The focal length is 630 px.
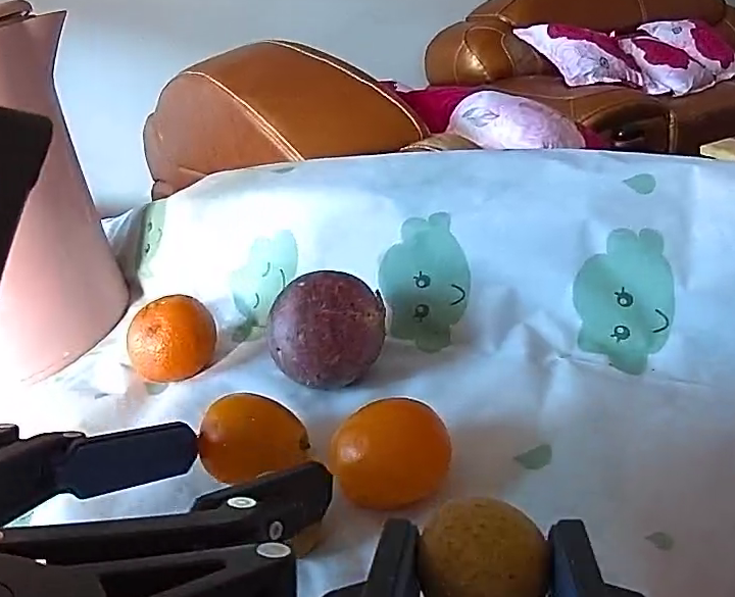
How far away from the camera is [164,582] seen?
0.345ft

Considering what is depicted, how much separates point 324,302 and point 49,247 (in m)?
0.196

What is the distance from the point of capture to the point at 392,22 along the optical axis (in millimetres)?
2452

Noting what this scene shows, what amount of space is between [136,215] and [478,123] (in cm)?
100.1

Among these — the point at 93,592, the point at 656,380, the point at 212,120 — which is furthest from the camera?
the point at 212,120

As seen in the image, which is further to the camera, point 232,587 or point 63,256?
point 63,256

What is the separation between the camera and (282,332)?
24.9cm

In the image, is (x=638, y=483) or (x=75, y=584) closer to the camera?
(x=75, y=584)

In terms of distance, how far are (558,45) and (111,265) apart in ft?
7.268

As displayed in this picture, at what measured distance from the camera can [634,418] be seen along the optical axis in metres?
0.209

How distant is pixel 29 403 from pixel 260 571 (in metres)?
0.268

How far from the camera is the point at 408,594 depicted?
96mm

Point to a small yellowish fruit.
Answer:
(482, 568)

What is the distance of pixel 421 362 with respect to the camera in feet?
0.883

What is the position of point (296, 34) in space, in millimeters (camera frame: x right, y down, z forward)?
(-306, -1031, 2295)

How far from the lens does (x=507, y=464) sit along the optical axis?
0.671 ft

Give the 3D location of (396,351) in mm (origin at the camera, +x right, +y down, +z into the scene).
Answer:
(13, 24, 280)

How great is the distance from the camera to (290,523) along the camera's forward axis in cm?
15.4
